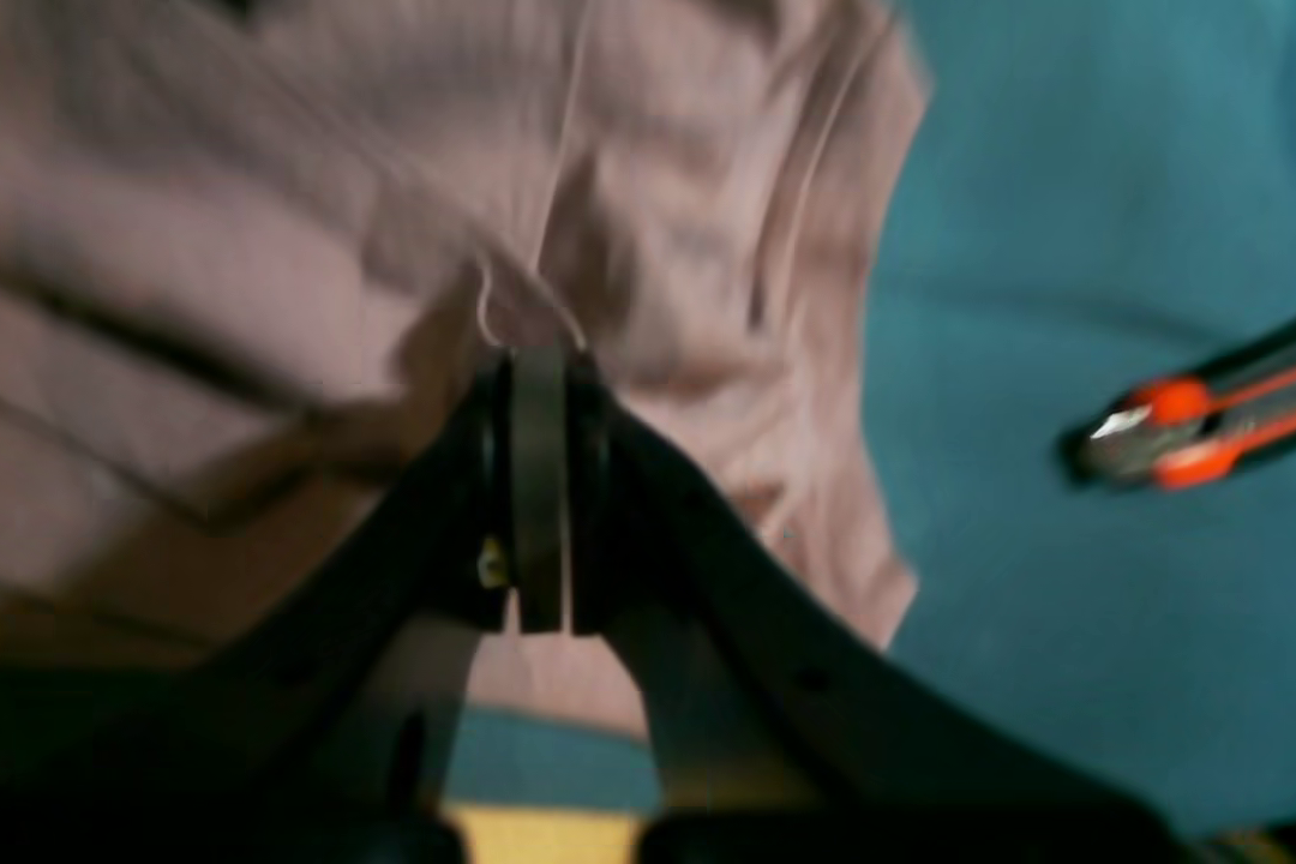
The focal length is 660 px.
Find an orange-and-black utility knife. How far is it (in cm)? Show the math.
Position in the image: (1217, 415)
Endpoints: (1189, 372), (1232, 469)
Size in pixels = √((1232 − 1189)² + (469 − 372)²) = 106 px
Physical size ≈ 3.0 cm
Distance = focal length × physical size / size in pixels = 660 × 3.0 / 106 = 18.7 cm
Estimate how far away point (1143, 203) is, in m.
0.18
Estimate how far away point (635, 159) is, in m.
0.15
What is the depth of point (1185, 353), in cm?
18.9
